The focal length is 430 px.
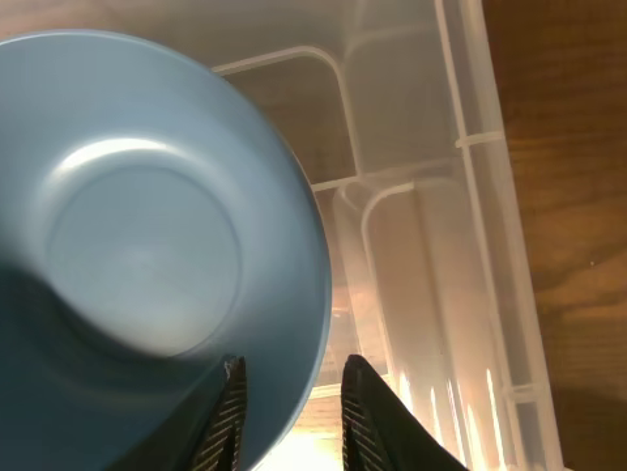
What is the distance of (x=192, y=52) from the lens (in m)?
0.214

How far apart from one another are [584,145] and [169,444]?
0.225 metres

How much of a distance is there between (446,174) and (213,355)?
14.1 centimetres

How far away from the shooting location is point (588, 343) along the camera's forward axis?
0.218 meters

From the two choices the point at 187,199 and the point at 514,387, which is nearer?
the point at 187,199

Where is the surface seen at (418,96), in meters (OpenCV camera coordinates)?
(0.052, -0.069, 0.212)

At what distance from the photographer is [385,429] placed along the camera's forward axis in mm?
66

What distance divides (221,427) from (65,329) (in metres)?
0.148

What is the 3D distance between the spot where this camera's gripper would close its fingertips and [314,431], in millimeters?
149

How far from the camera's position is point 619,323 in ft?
0.710

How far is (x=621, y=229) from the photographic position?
0.698 ft

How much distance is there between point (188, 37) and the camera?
8.39 inches

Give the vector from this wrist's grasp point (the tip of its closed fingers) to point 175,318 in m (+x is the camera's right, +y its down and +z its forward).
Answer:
(-0.058, 0.004, 0.097)

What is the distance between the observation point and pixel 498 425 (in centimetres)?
22.3

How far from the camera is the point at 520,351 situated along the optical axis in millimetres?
220

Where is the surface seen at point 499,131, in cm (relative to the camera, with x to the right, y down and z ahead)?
(9.1, -5.1, 21.2)

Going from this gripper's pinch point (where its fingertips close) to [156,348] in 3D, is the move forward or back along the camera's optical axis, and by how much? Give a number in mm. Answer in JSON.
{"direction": "forward", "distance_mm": 97}

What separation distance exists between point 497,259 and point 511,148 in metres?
0.055

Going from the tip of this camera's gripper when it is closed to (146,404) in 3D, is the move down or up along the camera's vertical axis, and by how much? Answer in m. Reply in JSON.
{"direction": "down", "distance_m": 0.040}

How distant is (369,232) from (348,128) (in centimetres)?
5.3

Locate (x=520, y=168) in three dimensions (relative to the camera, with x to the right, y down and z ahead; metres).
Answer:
(0.101, -0.033, 0.213)

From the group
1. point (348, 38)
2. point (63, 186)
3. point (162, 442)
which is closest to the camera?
point (162, 442)

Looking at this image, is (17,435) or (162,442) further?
(17,435)

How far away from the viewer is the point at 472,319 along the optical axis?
8.64 inches

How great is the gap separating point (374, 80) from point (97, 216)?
0.149 m

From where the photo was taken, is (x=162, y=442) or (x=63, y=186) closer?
(x=162, y=442)

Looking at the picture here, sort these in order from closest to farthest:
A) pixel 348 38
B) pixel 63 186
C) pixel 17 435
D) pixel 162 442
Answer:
pixel 162 442
pixel 17 435
pixel 63 186
pixel 348 38
